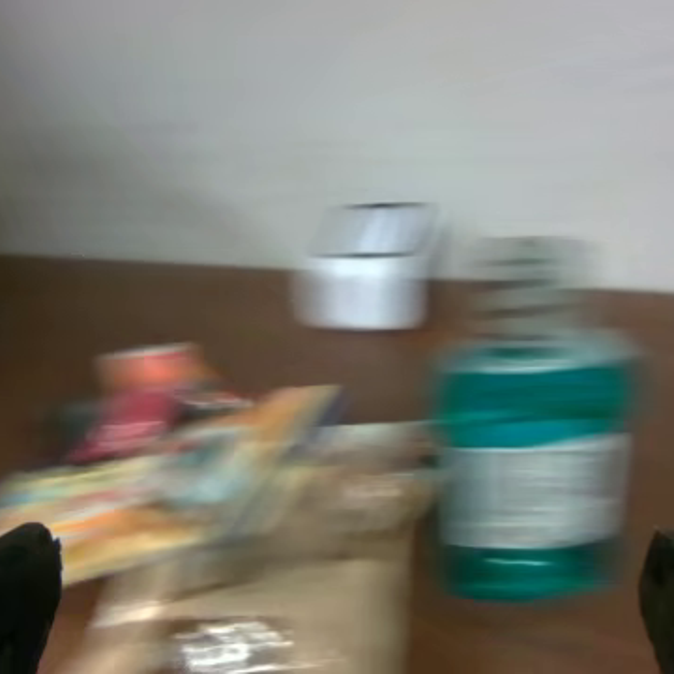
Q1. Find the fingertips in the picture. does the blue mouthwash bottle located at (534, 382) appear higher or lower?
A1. higher

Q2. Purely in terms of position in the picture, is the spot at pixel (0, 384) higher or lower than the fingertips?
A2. higher

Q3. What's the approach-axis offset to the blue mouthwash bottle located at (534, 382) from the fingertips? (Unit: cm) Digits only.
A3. 13

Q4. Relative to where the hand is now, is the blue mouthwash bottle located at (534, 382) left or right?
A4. right

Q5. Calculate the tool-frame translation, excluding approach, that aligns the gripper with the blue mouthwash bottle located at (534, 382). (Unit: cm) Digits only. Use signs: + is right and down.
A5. [7, 4]

